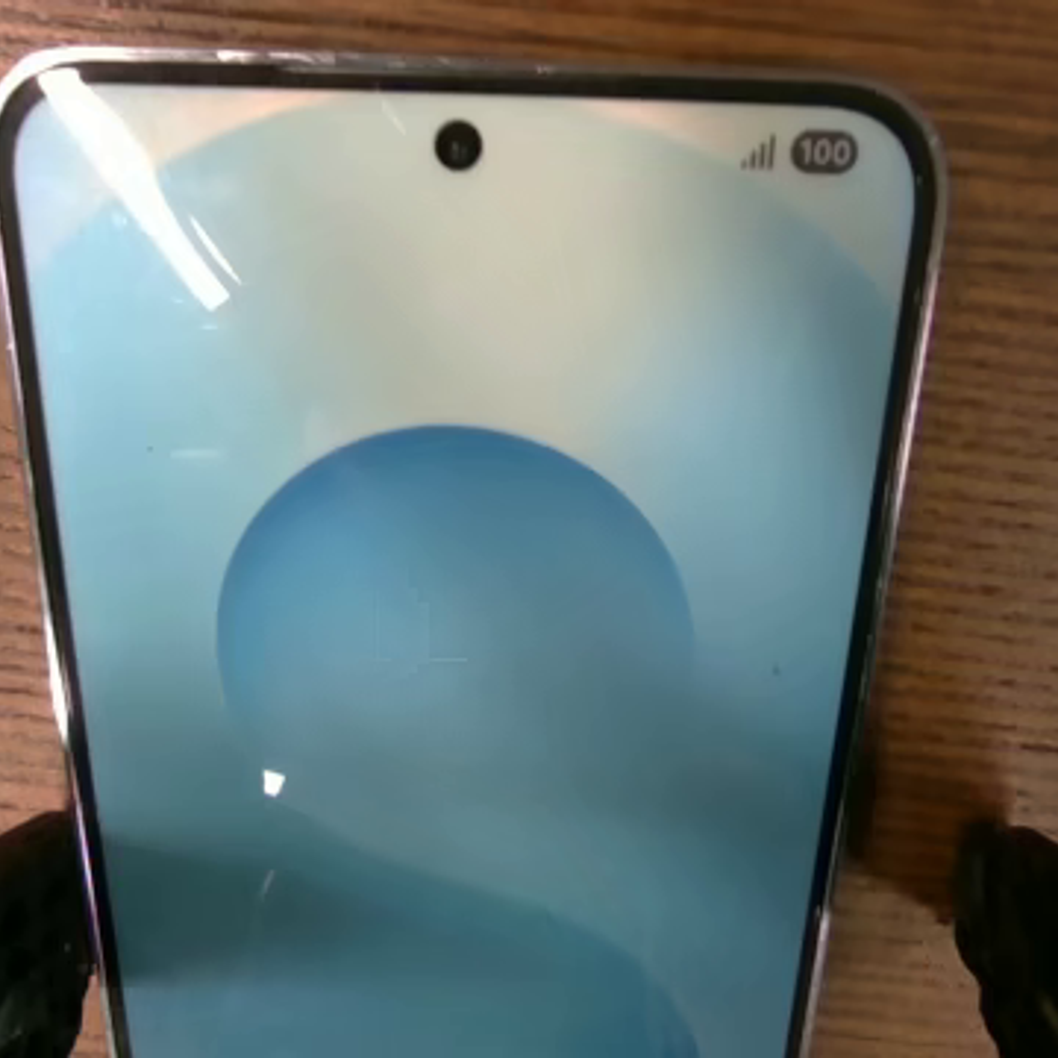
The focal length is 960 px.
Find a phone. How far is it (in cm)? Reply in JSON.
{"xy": [465, 318], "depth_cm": 7.7}
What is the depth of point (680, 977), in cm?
9.8
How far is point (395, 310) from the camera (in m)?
0.076
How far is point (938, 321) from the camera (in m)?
0.081
